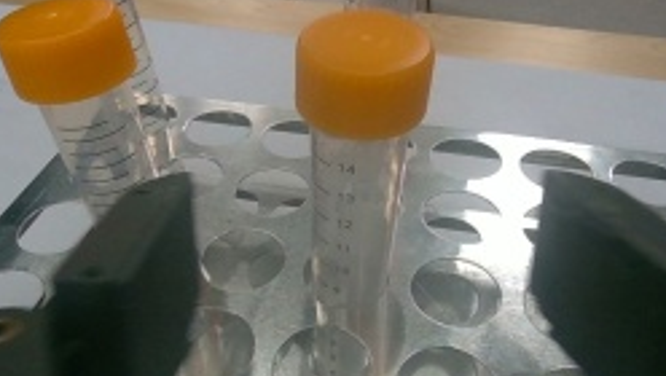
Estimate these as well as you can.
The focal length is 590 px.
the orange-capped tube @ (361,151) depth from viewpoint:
9.3 centimetres.
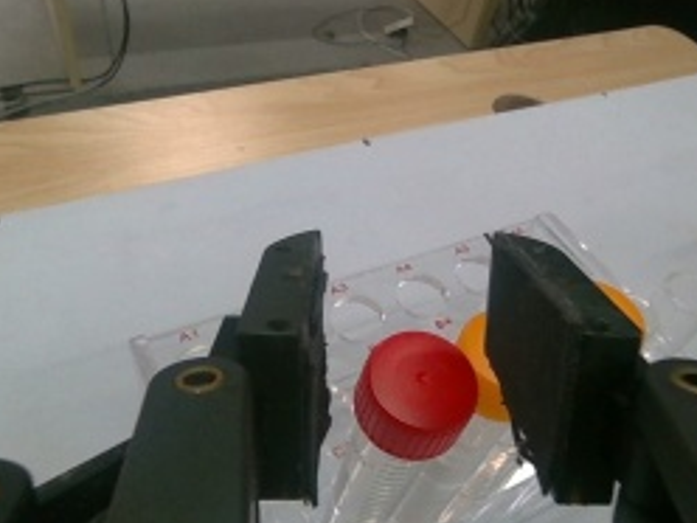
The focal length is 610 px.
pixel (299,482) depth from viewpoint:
8.2 centimetres.
